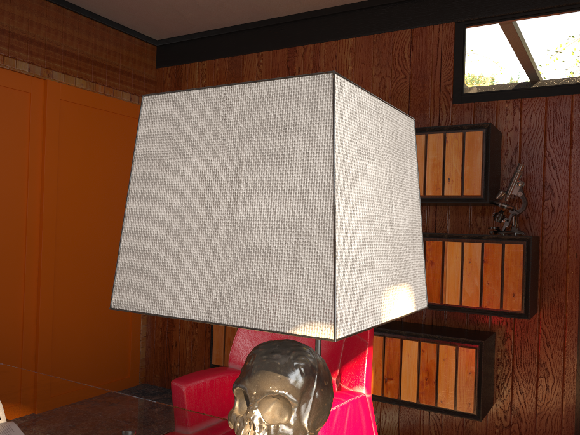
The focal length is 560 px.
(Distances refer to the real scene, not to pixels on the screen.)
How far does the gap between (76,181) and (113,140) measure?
0.43m

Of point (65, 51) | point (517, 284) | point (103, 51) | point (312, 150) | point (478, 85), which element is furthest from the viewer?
point (103, 51)

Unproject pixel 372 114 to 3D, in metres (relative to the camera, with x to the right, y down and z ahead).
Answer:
(0.10, -0.12, 0.68)

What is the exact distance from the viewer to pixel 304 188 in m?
0.59

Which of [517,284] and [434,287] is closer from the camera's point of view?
[517,284]

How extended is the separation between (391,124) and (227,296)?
31 centimetres

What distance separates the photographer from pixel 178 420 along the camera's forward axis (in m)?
1.62

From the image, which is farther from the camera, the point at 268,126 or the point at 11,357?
the point at 11,357

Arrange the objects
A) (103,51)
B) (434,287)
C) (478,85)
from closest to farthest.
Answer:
(434,287) < (478,85) < (103,51)

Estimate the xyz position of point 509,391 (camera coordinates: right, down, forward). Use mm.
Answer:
(1145, 907, 2934)

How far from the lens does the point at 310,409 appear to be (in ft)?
2.43

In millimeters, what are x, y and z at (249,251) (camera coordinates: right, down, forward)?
(-44, 38, 614)

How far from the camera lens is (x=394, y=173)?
2.41 feet

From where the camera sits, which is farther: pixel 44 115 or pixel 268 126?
pixel 44 115

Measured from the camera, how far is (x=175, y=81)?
415 centimetres

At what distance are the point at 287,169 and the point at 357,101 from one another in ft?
0.39

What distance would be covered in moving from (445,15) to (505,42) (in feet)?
1.21

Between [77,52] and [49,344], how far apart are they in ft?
6.13

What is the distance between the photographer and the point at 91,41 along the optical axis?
3726 mm

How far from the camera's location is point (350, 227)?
60cm

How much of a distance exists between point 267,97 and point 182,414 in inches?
51.2

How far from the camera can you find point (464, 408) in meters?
2.74

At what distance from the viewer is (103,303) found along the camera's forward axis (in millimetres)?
3871
